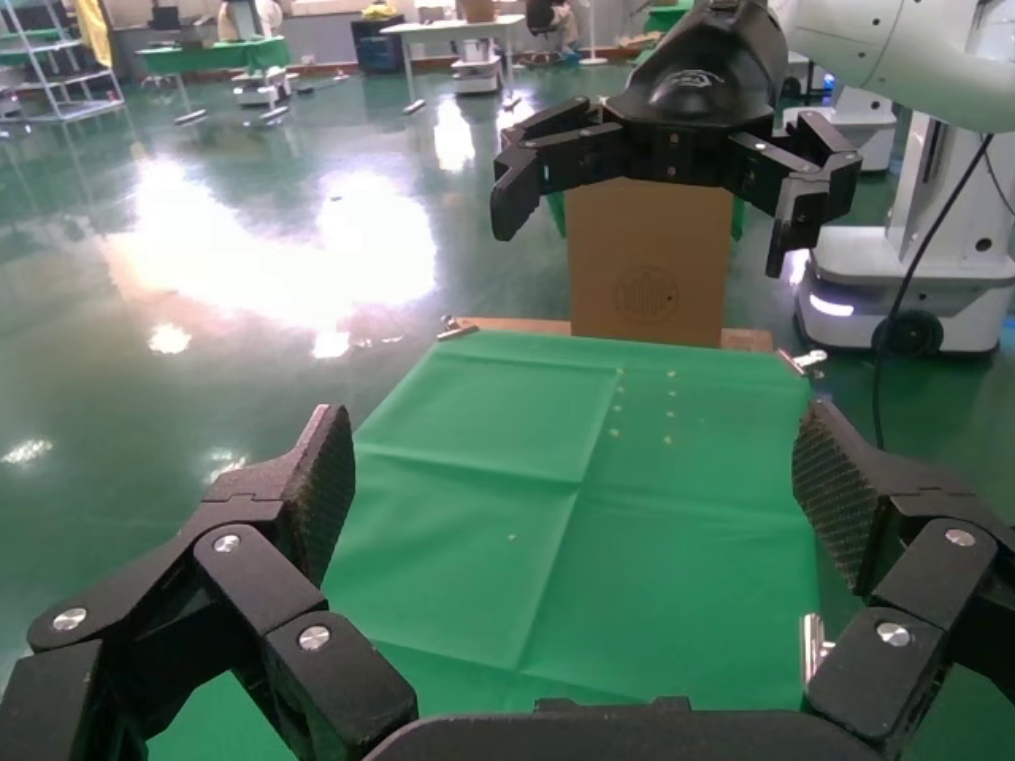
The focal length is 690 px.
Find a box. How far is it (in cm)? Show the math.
Pixel: (651, 241)
Edge pixels: (568, 254), (727, 268)
Apparent span = √((727 − 568)² + (268 − 254)²) = 160 px
True span ≈ 39.1 cm
Depth = focal length × true span ÷ apparent span = 690 × 39.1 ÷ 160 = 168.6 cm
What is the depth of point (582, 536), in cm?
75.9
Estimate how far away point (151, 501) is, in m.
1.902
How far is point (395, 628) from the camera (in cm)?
65.3
